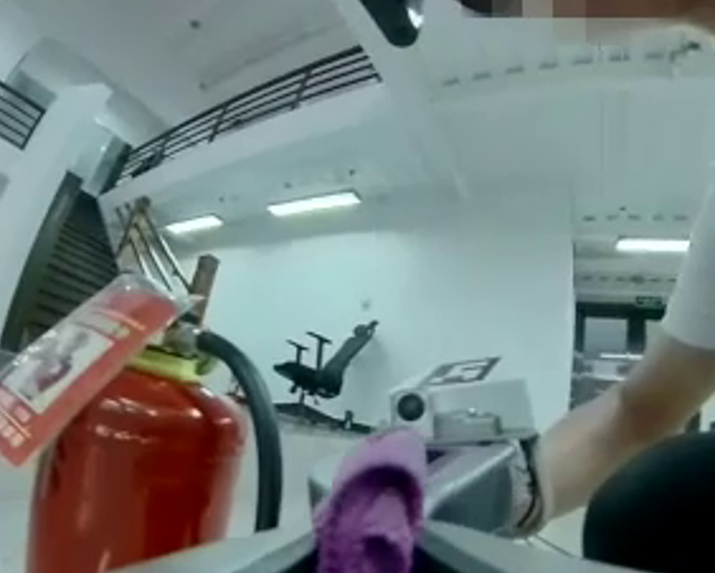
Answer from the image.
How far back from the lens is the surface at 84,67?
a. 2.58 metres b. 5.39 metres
b
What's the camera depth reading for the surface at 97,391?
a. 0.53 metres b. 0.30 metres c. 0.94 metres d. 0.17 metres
d
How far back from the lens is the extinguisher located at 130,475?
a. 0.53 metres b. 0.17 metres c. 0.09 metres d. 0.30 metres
b
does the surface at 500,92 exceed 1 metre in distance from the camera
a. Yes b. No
a
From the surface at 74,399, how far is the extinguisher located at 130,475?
0.05 metres
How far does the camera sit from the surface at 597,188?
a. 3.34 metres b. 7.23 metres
a
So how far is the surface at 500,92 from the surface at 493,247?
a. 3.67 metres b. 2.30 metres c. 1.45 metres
c
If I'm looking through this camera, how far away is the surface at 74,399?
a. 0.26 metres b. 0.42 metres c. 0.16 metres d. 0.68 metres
c
